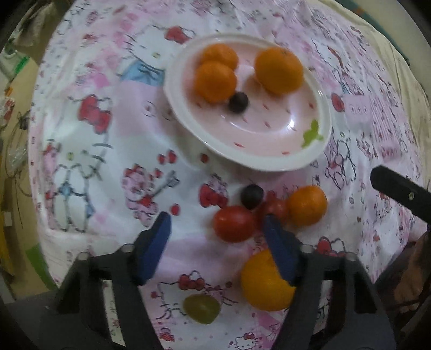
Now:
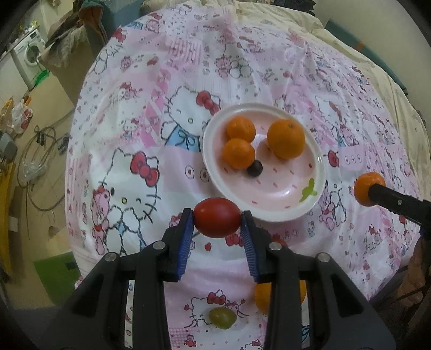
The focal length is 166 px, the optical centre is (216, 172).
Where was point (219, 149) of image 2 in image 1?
[190, 80]
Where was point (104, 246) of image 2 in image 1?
[53, 218]
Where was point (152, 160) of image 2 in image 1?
[103, 102]
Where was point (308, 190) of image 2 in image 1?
[310, 134]
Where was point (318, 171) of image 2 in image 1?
[322, 111]
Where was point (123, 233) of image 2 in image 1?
[67, 197]
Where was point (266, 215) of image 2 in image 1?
[257, 162]
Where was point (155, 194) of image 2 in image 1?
[104, 143]
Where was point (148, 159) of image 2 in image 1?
[99, 101]
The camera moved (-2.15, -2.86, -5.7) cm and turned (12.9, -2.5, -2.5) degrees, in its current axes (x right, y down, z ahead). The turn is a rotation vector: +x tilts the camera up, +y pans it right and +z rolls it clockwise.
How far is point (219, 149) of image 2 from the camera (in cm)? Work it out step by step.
In image 1: (190, 80)
Lens distortion: too large to triangulate
Estimated depth ≈ 23.1 cm
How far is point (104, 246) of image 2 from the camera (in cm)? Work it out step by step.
In image 1: (53, 218)
Lens distortion: too large to triangulate
Estimated depth ≈ 14.8 cm
